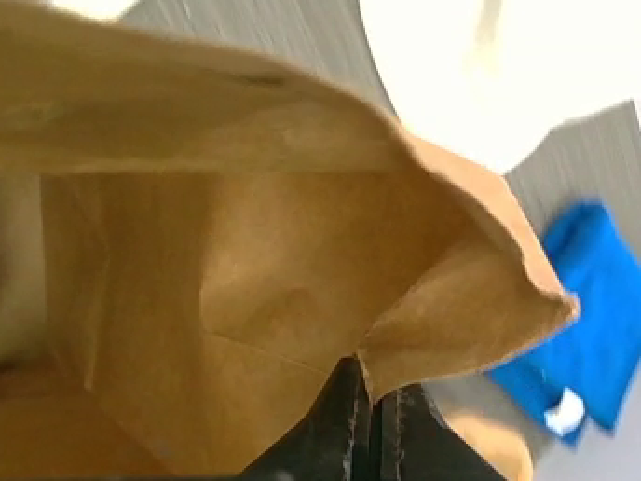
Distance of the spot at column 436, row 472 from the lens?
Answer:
86 millimeters
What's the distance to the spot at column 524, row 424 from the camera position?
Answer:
560 millimeters
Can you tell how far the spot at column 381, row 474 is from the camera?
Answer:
87 millimeters
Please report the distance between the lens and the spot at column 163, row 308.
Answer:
229 millimeters
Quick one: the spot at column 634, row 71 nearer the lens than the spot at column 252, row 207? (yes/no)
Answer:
no
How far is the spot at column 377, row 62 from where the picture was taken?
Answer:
444 millimeters
